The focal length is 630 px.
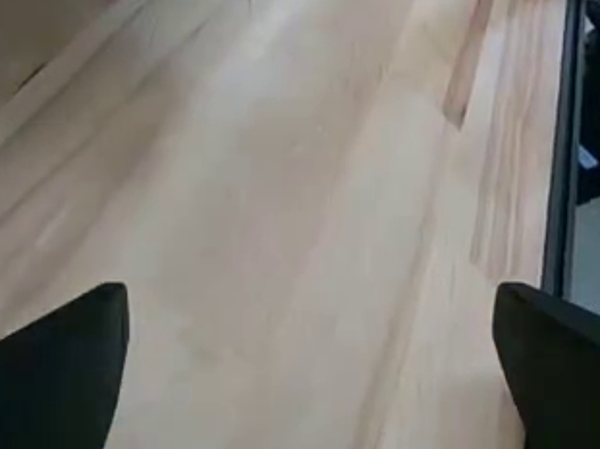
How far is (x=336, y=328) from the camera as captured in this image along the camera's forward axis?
19.0 cm

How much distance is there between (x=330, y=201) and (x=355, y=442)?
7.5 centimetres

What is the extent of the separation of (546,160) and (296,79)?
0.162m

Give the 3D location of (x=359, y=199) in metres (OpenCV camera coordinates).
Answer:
(0.020, -0.009, 0.219)

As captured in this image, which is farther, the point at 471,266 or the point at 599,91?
the point at 599,91

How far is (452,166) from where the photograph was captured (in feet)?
0.864

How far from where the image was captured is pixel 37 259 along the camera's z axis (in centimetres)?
14.0

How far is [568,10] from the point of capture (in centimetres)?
42.6

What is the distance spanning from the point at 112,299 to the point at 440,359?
144 millimetres

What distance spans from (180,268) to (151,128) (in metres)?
0.041

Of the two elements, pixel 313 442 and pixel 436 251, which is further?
pixel 436 251

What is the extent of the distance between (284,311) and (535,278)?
13.9 cm

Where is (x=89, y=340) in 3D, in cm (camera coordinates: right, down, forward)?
(-2.9, 1.6, 8.5)

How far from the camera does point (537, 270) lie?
0.275 m

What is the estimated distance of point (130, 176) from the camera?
163 mm

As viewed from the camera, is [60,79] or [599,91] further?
[599,91]

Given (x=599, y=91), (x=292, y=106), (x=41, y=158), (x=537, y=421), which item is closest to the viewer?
(x=537, y=421)

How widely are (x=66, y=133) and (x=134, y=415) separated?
7.2 centimetres

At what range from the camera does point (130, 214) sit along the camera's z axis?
159 mm

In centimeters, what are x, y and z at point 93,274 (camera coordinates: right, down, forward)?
(-5.0, 1.2, 14.7)

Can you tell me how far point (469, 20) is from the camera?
327 millimetres

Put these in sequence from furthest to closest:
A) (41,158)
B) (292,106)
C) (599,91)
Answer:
(599,91) → (292,106) → (41,158)

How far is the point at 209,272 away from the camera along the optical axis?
168 millimetres
